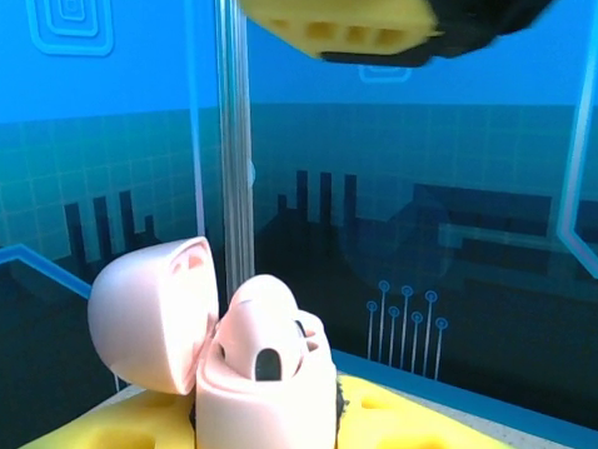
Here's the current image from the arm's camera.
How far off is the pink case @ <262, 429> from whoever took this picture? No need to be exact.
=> 6 cm
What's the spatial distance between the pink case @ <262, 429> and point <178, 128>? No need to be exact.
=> 73 cm
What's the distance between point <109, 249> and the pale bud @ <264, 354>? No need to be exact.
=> 65 cm
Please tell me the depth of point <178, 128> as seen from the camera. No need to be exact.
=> 74 cm
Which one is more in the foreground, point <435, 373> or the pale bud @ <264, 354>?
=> the pale bud @ <264, 354>
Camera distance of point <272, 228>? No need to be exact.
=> 86 cm
